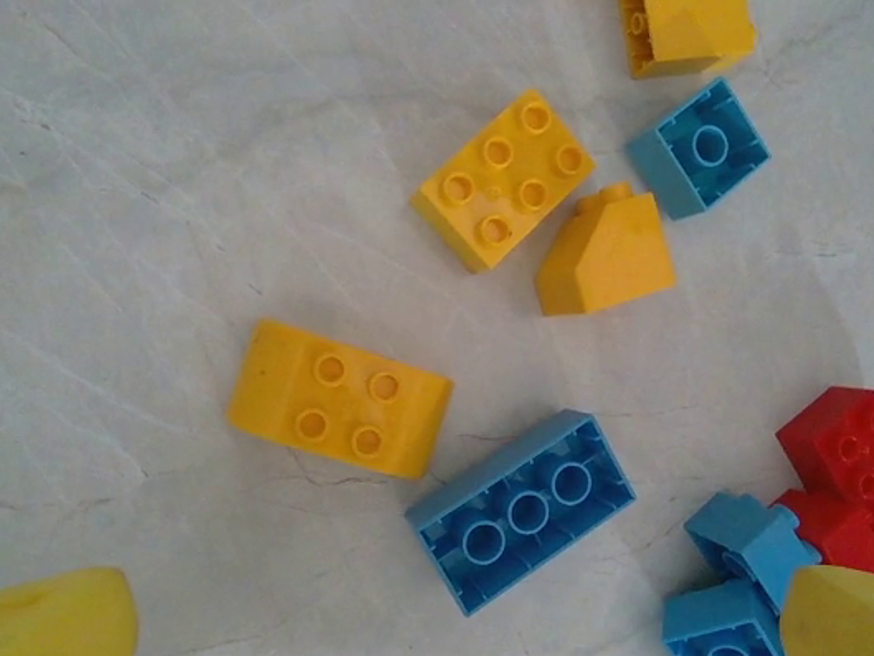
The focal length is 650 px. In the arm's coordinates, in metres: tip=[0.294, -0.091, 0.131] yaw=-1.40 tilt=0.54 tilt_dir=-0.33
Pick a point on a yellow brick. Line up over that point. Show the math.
Yellow brick: pixel (522, 164)
Going straight down, the gripper lands at: (354, 475)
Error right in the picture ≈ 0.048 m
Error up in the picture ≈ 0.093 m
Picture right, in the arm's axes = (cos(yaw), sin(yaw)) = (cos(-1.40), sin(-1.40)) = (0.170, -0.985)
Picture up, in the arm's axes = (-sin(yaw), cos(yaw)) = (0.985, 0.170)
Move = error right × picture right + error up × picture up = 0.048 × (0.170, -0.985) + 0.093 × (0.985, 0.170) = (0.100, -0.031) m
Target = tip + move = (0.294, -0.091) + (0.100, -0.031) = (0.394, -0.122) m
Distance to move = √(0.100² + (-0.031)²) = 0.105 m
Lined up to begin with (within 0.02 m)? 0.105 ≥ 0.02, so no
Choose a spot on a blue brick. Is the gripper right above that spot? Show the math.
Blue brick: pixel (552, 484)
Going straight down, the gripper lands at: (354, 475)
Error right in the picture ≈ 0.056 m
Error up in the picture ≈ -0.003 m
Picture right, in the arm's axes = (cos(yaw), sin(yaw)) = (cos(-1.40), sin(-1.40)) = (0.170, -0.985)
Picture up, in the arm's axes = (-sin(yaw), cos(yaw)) = (0.985, 0.170)
Move = error right × picture right + error up × picture up = 0.056 × (0.170, -0.985) + (-0.003) × (0.985, 0.170) = (0.007, -0.056) m
Target = tip + move = (0.294, -0.091) + (0.007, -0.056) = (0.301, -0.147) m
Distance to move = √(0.007² + (-0.056)²) = 0.056 m
Lined up (within 0.02 m)? 0.056 ≥ 0.02, so no
